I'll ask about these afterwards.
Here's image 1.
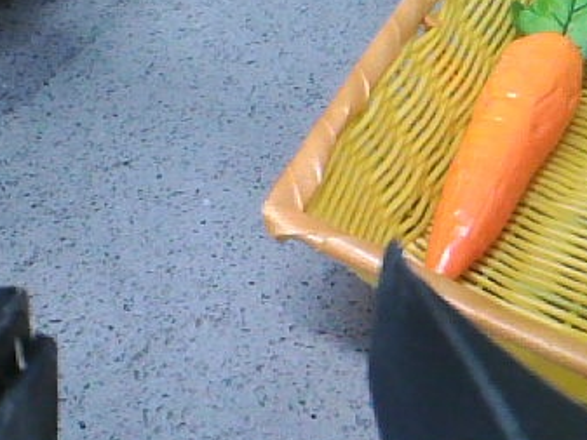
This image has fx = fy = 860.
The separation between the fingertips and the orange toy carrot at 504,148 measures 25.8 cm.
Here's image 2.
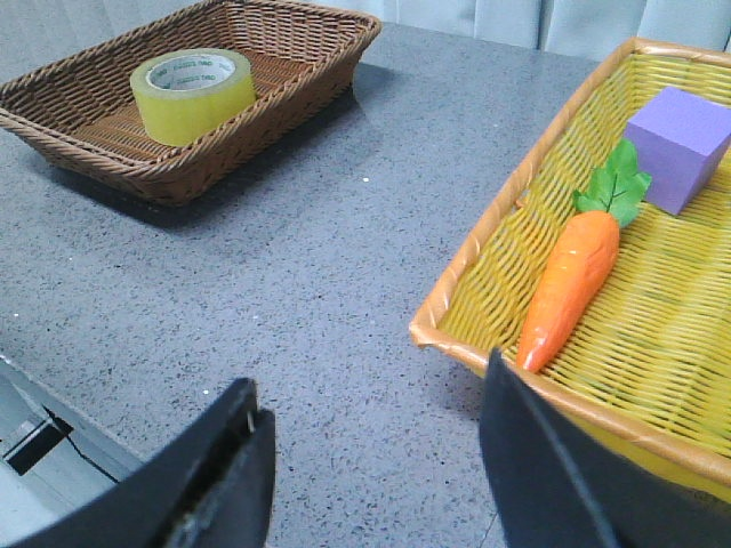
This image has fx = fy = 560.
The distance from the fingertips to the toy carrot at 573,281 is 26.2 cm.
